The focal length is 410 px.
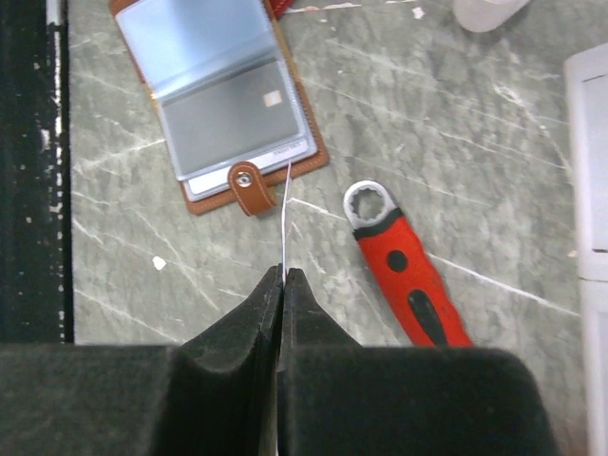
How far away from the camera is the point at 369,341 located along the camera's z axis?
0.274 m

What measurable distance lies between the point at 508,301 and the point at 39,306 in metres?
0.341

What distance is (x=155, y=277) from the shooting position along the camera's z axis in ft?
0.987

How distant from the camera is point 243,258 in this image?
0.288 metres

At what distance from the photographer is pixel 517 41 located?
25.1cm

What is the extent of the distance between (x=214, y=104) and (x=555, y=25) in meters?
0.217

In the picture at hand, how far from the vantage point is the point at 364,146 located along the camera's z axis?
0.887ft

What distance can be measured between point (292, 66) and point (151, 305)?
19.8 centimetres

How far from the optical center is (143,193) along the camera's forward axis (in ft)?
0.984

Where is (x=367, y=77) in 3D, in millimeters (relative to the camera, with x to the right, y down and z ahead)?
(41, -98, 268)

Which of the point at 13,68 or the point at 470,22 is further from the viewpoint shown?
the point at 13,68

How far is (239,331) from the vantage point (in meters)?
0.087

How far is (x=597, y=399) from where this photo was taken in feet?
0.731

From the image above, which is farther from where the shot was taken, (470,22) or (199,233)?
(199,233)

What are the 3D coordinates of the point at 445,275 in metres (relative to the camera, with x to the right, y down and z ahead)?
(0.090, 0.031, 0.264)

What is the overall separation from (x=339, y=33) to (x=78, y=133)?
0.674 ft

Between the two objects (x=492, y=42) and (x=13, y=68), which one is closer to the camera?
(x=492, y=42)

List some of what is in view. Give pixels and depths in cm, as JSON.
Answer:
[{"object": "thin card", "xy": [284, 239], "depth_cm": 28.0}]
